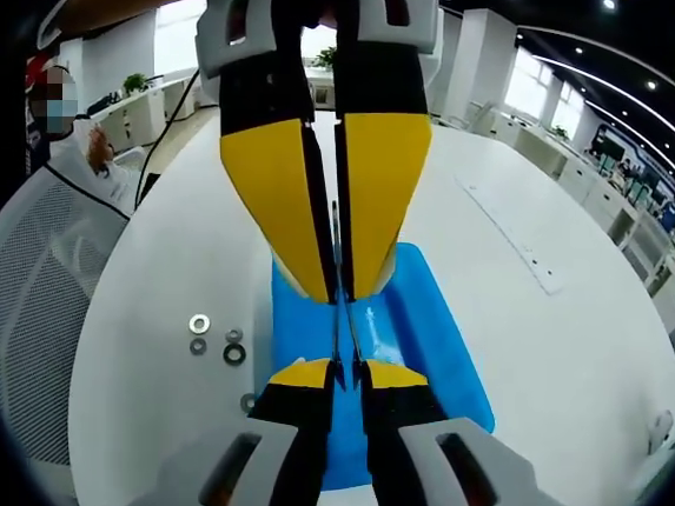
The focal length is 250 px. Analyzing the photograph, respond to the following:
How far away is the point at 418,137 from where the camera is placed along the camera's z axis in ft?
0.167

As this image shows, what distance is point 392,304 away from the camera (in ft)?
0.726

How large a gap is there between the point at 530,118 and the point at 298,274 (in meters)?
5.724

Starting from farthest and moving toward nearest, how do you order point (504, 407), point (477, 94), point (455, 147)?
point (477, 94), point (455, 147), point (504, 407)

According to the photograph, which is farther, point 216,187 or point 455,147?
point 455,147

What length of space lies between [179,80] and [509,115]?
5048mm

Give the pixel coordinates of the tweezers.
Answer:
(336, 335)

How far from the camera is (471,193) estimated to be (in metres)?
0.415

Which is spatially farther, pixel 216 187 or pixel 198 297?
pixel 216 187

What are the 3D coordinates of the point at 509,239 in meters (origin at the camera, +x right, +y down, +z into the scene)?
(0.269, -0.020, 0.324)

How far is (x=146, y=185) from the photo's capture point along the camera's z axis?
70.7 centimetres

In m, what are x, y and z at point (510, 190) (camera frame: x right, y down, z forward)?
(0.402, -0.147, 0.467)

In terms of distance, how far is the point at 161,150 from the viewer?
90.39 inches

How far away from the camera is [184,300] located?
203 mm

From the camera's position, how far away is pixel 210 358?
169 mm

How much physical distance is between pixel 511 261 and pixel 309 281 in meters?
0.338

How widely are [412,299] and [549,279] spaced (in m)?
0.256

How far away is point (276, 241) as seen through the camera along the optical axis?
0.059m
